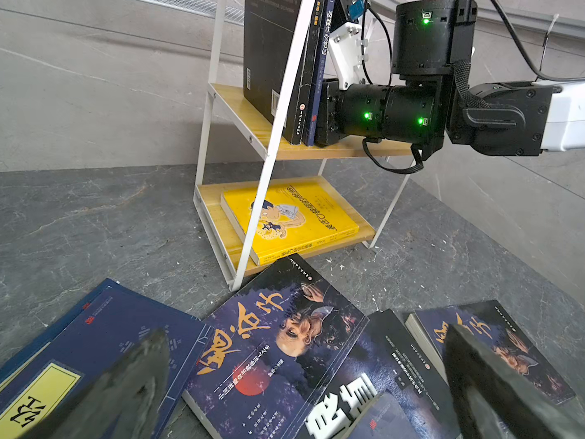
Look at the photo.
### If the photo were rotated 180 degrees, would the yellow book located at (303, 221) be to the right or left of the yellow label located at (44, 393)?
left

### Using a depth slice that isolates whichever of the yellow book located at (303, 221) and the yellow label located at (44, 393) is nearer, would the slice contain the yellow label located at (44, 393)?
yes

### Would the yellow book located at (303, 221) lead if the yellow book located at (303, 221) and the navy book located at (121, 315) got reeled in toward the camera together?
no

### If the photo were mistakenly rotated 180 degrees and then flipped left-to-right, which side of centre would the navy book located at (121, 315) be on, left or right?
left

### If a laser pointer held at the yellow book located at (303, 221) put its dot on the navy book located at (121, 315), in which direction across the image was it shining, left or right?
left

### Suppose the gripper picks items starting from the bottom of the frame and working up. Which of the yellow book located at (303, 221) or the navy book located at (121, 315) does it pick first?
the navy book

